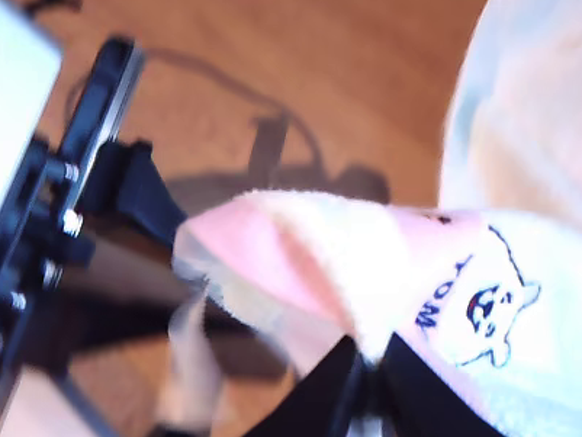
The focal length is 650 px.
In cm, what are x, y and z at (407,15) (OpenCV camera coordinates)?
(6.1, -10.7, 34.0)

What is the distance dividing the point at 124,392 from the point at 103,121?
15.0 centimetres

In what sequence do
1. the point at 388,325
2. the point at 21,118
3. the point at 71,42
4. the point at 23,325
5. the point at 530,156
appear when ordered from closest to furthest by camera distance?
the point at 388,325 → the point at 21,118 → the point at 23,325 → the point at 530,156 → the point at 71,42

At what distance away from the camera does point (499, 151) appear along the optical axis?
30.0cm

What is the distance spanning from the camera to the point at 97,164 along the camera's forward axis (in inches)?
9.48

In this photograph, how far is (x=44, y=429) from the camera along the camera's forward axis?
0.340 meters

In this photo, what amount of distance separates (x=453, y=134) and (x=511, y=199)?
44 mm

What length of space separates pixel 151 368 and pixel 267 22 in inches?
7.62

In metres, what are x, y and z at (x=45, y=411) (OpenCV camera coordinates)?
(-0.121, 0.096, 0.343)

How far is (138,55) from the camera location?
0.272 meters

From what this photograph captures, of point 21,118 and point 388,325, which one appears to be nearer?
point 388,325

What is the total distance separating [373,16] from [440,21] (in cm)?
3.6

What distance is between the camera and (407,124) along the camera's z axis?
32.3 centimetres

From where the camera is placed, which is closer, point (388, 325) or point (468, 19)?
point (388, 325)

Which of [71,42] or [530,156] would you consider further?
[71,42]

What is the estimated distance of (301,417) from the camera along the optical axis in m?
0.094

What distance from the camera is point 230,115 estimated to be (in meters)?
0.359

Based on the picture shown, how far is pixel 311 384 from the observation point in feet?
0.346

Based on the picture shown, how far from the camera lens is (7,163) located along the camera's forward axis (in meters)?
0.159

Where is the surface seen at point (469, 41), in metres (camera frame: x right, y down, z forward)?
(0.090, -0.090, 0.325)

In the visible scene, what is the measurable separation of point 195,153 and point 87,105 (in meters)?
0.110

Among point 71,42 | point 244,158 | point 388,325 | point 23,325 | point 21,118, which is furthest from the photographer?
point 71,42
